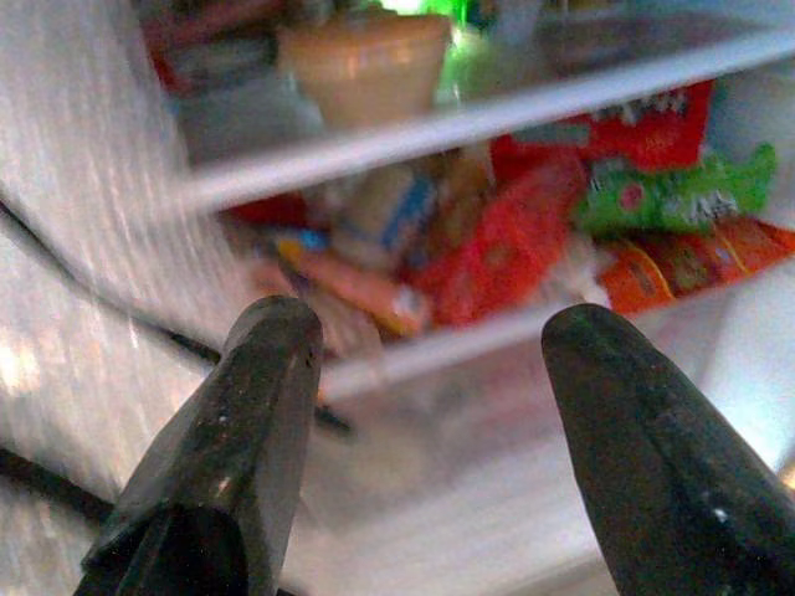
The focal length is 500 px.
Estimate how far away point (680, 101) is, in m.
0.409
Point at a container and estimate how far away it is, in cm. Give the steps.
Pixel: (370, 68)
Endpoints: (297, 79), (443, 61)
Size in the image = sqrt((443 - 297)^2 + (79 - 61)^2) = 147 px
Physical size: about 9.4 cm
Depth = focal length * physical size / size in the image = 500 * 9.4 / 147 = 32.0 cm
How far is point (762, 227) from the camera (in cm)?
46.8
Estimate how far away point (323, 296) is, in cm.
45.3
